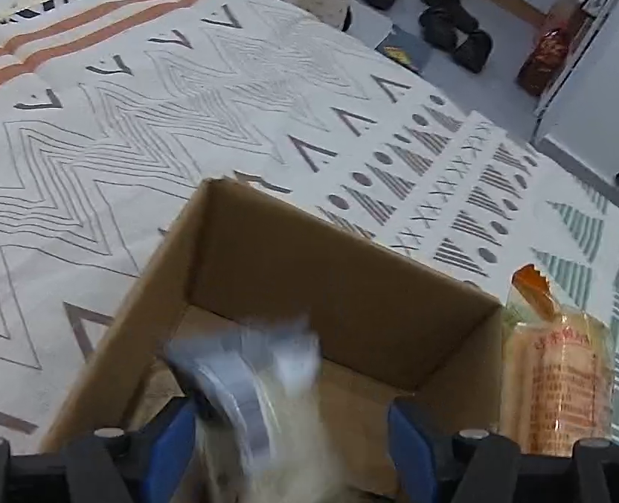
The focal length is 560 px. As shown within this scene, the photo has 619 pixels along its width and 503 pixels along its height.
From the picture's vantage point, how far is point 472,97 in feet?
5.253

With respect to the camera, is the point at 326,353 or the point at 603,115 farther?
the point at 603,115

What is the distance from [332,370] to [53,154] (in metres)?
0.247

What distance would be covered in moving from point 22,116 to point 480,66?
64.60 inches

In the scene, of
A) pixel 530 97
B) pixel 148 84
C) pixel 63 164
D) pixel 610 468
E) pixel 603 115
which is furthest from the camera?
pixel 530 97

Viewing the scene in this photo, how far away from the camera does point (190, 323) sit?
297 mm

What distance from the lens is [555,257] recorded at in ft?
1.556

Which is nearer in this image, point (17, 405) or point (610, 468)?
point (610, 468)

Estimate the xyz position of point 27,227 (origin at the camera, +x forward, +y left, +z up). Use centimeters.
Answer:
(31.4, 17.5, 1.7)

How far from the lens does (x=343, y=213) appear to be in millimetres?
419

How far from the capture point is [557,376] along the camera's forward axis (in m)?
0.151

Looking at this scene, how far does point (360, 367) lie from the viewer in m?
0.304

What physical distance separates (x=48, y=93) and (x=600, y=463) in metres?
0.450

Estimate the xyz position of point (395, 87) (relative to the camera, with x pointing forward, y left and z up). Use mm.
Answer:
(574, -93, 177)

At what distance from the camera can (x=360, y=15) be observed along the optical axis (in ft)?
5.624

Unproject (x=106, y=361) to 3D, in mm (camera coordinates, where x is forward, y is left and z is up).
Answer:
(181, 71, -38)

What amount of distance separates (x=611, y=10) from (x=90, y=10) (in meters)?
1.406

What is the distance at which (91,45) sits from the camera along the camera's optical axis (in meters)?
0.467

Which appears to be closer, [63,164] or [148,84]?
[63,164]

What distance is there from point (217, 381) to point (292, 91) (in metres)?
0.417

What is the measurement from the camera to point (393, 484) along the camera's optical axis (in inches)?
10.58

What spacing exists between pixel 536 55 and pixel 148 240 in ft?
5.628

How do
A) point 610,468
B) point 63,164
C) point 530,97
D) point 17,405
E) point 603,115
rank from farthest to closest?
point 530,97
point 603,115
point 63,164
point 17,405
point 610,468
